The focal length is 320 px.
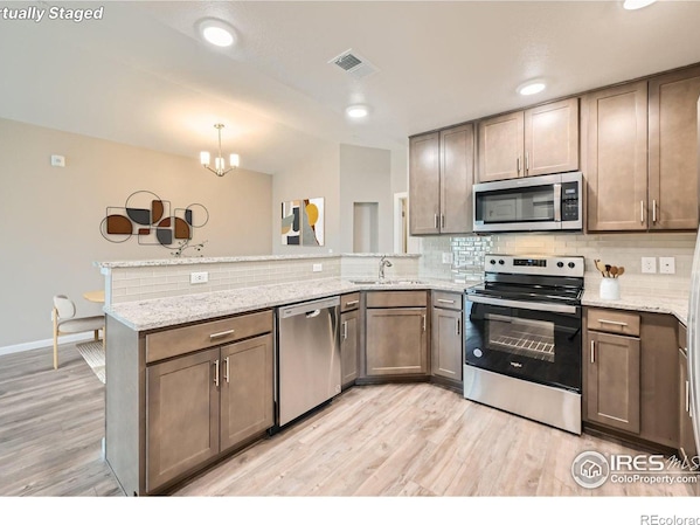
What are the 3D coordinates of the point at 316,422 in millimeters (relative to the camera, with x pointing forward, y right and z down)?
(2248, -245, 1142)

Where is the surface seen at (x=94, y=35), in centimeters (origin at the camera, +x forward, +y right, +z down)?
(257, -214, -189)

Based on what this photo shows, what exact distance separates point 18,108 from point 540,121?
17.8 ft

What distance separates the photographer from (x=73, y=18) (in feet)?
7.61

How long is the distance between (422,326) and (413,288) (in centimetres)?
35

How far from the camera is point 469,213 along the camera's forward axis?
2845 millimetres

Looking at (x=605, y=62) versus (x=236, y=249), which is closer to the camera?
(x=605, y=62)

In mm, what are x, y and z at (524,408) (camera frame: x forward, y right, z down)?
(2319, 1253, 1055)

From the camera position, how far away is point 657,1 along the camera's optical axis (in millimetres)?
1479

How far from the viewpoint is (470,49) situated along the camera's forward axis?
1842mm

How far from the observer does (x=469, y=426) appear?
2.22m

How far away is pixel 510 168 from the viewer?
262cm

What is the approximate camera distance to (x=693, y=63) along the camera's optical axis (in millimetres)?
1977

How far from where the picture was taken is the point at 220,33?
167 centimetres

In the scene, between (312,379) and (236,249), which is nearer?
(312,379)

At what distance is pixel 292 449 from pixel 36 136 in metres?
4.88

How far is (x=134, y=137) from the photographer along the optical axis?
459cm

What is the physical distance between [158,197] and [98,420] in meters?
3.84

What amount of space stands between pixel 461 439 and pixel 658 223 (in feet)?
6.20

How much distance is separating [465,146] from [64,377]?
4.40 metres

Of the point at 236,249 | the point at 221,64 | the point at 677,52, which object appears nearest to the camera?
the point at 677,52

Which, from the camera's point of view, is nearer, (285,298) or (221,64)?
(285,298)

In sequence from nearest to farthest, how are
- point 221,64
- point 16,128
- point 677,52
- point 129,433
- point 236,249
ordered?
1. point 129,433
2. point 677,52
3. point 221,64
4. point 16,128
5. point 236,249
